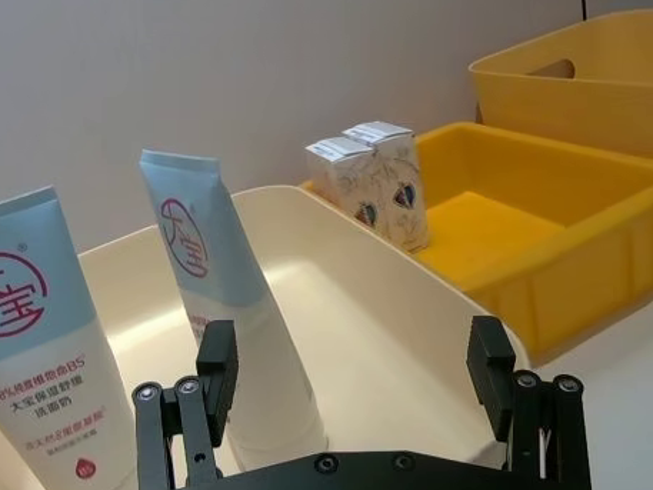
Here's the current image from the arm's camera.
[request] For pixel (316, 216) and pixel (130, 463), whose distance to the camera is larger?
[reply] pixel (316, 216)
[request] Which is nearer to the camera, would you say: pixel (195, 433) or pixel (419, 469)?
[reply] pixel (419, 469)
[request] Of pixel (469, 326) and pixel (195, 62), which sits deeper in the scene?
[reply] pixel (195, 62)
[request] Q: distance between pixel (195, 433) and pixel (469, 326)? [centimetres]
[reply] 15.4 cm
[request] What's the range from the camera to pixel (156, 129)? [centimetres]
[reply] 44.4 cm
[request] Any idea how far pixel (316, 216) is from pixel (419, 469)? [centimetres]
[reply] 32.5 cm
